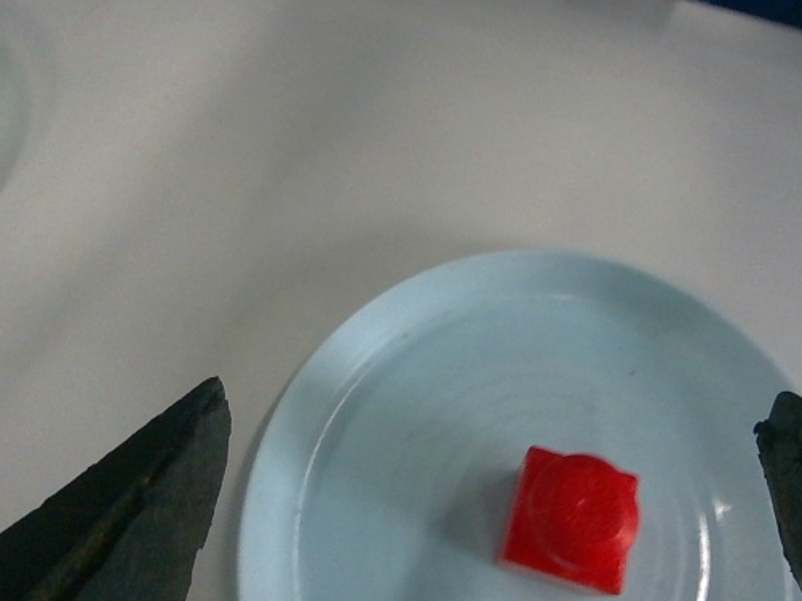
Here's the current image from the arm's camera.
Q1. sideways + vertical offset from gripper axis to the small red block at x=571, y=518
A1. 2.3 cm to the right and 6.1 cm down

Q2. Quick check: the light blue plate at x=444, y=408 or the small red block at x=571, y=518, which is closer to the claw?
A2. the small red block

